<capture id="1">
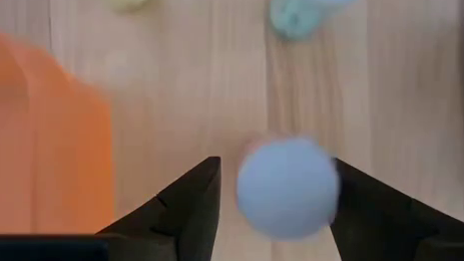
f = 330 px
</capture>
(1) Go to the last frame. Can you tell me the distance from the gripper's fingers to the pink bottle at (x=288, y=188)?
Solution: 2.3 cm.
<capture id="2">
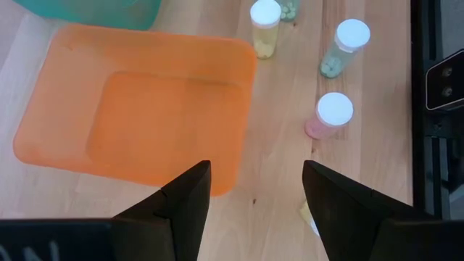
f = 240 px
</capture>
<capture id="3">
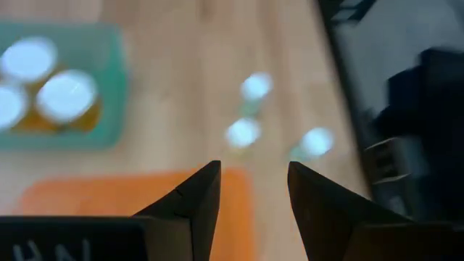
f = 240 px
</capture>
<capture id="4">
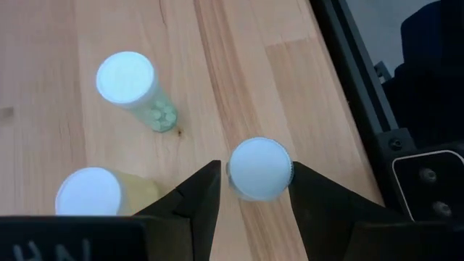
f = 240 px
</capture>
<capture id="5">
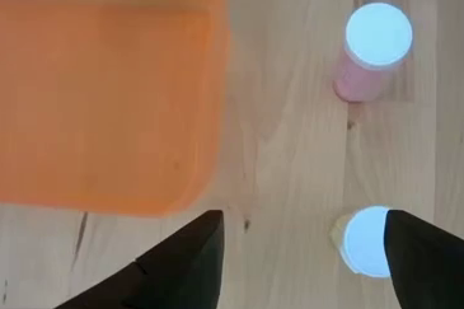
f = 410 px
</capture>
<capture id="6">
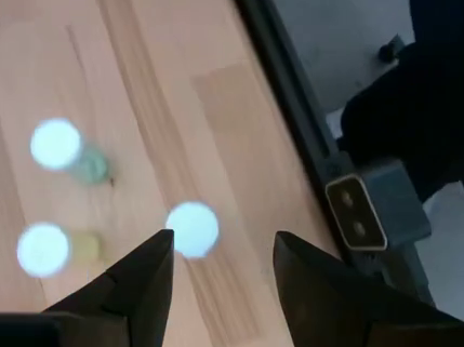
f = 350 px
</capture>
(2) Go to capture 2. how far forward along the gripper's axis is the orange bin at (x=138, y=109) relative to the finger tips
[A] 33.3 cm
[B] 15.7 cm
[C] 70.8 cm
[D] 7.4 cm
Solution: B
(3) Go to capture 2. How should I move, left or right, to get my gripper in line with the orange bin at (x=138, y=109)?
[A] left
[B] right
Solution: A
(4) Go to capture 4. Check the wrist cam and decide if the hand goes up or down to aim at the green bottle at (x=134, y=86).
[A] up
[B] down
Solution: A
